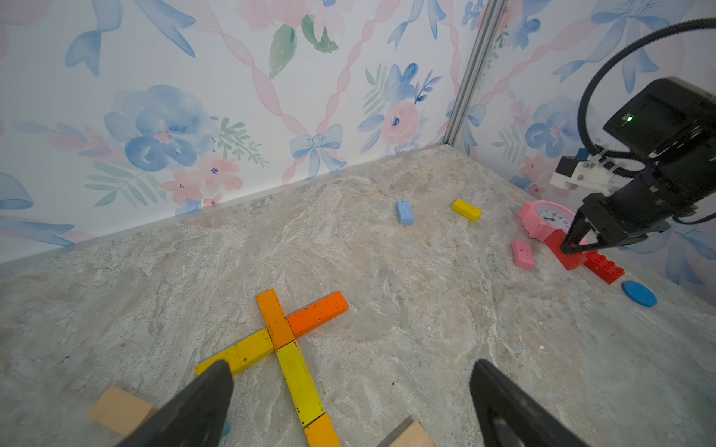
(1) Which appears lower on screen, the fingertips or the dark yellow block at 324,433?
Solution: The dark yellow block at 324,433
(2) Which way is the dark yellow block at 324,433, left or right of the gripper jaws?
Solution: Left
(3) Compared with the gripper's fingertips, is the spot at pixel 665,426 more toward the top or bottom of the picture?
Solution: Bottom
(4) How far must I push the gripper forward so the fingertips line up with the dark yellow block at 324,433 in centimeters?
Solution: 8.6 centimeters
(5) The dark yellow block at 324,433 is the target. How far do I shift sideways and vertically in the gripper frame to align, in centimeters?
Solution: Left 3.1 centimeters and down 22.5 centimeters
